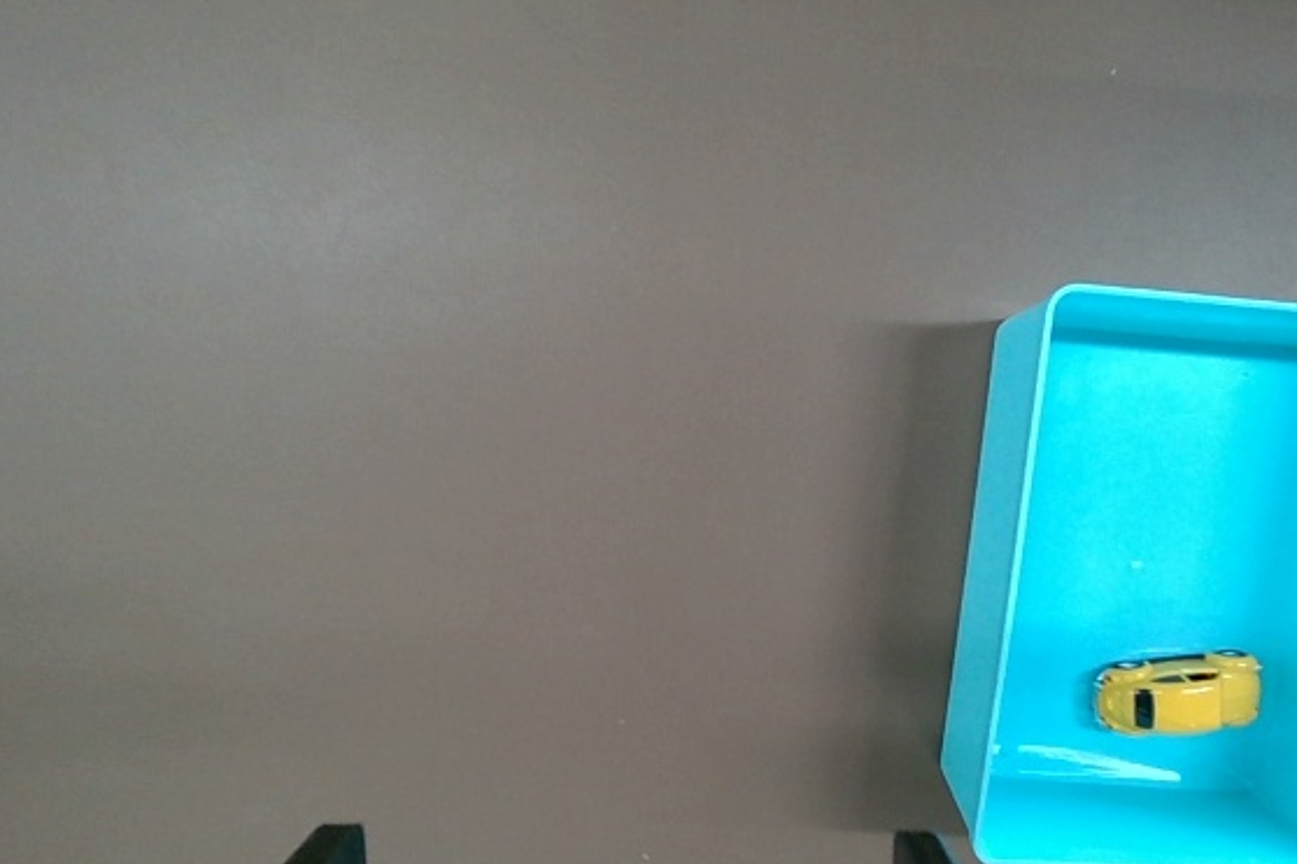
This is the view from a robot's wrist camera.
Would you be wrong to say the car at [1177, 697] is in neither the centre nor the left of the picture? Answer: no
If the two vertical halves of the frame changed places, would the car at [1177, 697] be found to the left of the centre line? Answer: yes
